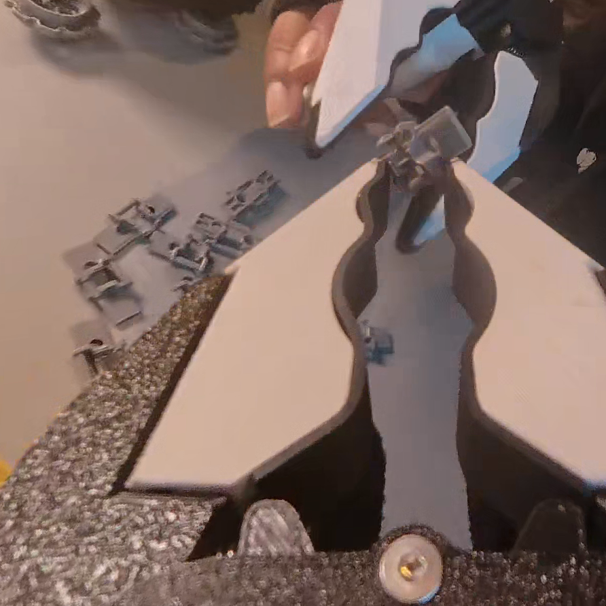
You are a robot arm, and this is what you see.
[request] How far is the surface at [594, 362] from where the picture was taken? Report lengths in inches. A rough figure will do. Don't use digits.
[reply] Three inches.
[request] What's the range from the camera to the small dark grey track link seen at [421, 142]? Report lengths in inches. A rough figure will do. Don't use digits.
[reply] Five inches.
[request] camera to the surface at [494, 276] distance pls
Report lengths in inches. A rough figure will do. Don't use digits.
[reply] Four inches.
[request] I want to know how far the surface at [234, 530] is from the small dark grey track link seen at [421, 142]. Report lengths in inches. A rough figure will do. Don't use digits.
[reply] Four inches.
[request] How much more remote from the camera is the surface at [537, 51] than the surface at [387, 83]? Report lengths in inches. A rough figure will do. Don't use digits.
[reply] Two inches.
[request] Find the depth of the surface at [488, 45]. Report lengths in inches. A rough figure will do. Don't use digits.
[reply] Eight inches.
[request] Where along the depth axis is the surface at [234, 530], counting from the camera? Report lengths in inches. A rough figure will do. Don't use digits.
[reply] Three inches.
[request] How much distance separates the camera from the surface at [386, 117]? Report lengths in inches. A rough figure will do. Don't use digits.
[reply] Ten inches.
